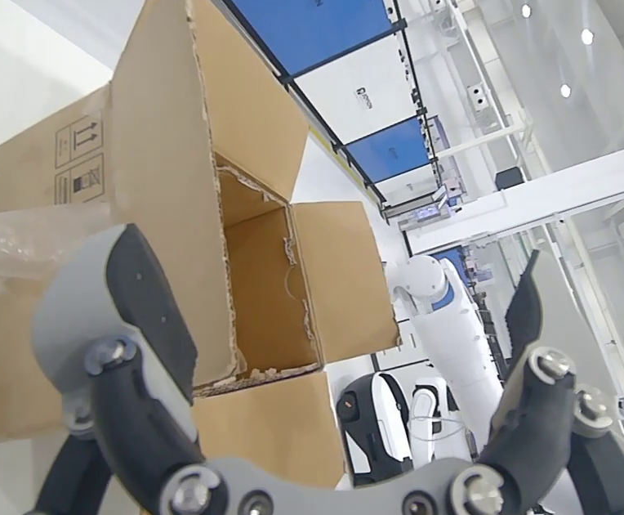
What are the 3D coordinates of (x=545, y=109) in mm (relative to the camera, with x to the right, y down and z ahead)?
(3974, -2531, 6212)

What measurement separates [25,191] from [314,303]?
31.6 centimetres

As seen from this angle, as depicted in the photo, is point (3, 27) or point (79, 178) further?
point (3, 27)

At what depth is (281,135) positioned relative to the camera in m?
0.505

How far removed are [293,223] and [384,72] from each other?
11.027 feet

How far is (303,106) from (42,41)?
3435mm

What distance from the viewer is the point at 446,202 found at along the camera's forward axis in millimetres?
6467

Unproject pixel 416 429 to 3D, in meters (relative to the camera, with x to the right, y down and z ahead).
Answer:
(0.617, 1.022, 2.316)

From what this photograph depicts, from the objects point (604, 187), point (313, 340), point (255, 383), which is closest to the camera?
point (255, 383)

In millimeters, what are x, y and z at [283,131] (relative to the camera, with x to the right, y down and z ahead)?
(-38, -166, 508)

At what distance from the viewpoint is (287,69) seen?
3167 mm

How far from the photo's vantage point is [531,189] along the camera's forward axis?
19.474 feet

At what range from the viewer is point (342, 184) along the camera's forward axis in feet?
14.910

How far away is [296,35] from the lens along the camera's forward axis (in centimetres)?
284.4

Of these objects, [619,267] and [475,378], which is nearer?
[475,378]

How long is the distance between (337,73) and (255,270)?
3.238 metres

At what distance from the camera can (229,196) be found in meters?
0.488

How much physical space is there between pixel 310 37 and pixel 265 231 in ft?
9.425

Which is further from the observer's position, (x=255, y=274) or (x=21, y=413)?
(x=255, y=274)

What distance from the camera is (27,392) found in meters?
0.279

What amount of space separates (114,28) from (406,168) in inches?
169.59

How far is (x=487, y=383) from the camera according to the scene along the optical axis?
2.159 ft

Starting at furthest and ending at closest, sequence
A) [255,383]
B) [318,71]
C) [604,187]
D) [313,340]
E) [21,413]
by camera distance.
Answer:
1. [604,187]
2. [318,71]
3. [313,340]
4. [255,383]
5. [21,413]
